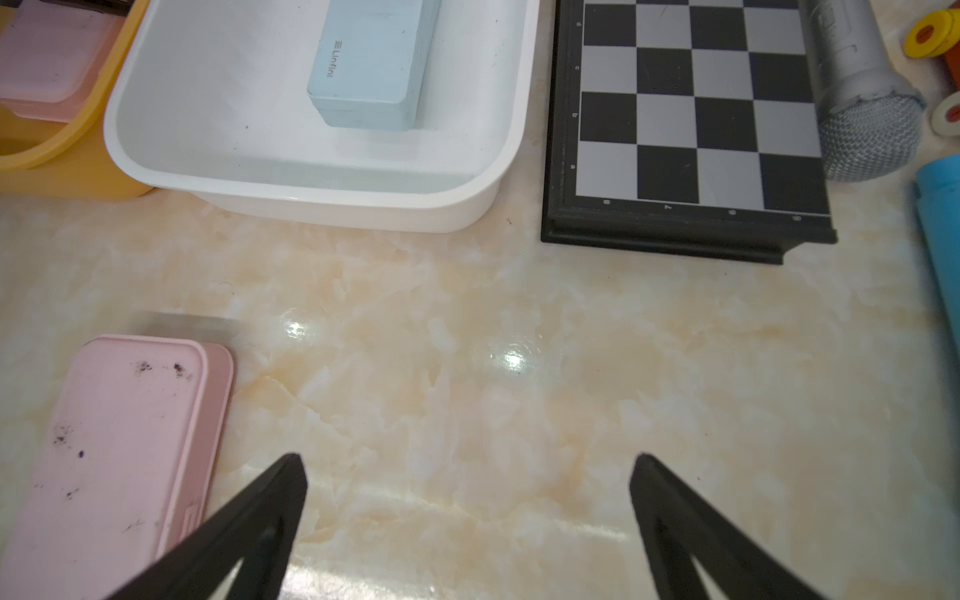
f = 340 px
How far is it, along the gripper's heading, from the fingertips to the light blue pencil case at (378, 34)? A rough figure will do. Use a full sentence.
The axial distance from the jaws to the light blue pencil case at (378, 34) is 20 cm.
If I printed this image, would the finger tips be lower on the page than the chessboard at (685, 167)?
Yes.
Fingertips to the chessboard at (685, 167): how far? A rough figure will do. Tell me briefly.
The chessboard sits 21 cm from the gripper's fingertips.
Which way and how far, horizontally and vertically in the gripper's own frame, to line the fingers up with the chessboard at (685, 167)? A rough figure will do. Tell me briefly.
Move the gripper 13 cm right and 6 cm up.
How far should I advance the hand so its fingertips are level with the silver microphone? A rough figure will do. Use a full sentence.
The approach-axis offset between the TCP and the silver microphone is 16 cm.
